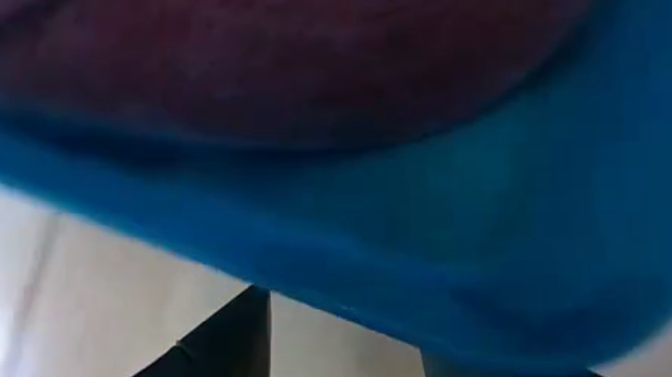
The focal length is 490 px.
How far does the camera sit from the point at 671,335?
0.354 feet

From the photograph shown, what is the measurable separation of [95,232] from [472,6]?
120mm

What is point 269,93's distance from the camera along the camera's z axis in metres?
0.124

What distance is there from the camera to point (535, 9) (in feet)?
0.391

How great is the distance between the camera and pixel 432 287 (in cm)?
11.5

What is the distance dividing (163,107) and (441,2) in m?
0.074

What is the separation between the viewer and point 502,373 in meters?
0.072

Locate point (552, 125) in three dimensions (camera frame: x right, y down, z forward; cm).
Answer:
(5.1, -1.5, 11.8)

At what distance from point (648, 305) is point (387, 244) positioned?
5.9 centimetres

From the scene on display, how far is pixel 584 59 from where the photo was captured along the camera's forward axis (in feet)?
0.390

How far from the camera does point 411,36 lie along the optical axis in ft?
0.397

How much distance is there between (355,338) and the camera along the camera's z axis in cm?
12.1

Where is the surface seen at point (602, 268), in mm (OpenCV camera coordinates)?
(60, 18, 111)

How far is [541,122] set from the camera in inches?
4.68

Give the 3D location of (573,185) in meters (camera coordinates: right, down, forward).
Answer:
(0.054, 0.000, 0.115)

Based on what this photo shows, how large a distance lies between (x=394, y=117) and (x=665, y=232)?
66 millimetres

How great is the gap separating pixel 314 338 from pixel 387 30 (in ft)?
0.258

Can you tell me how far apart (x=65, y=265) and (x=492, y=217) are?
0.123 m
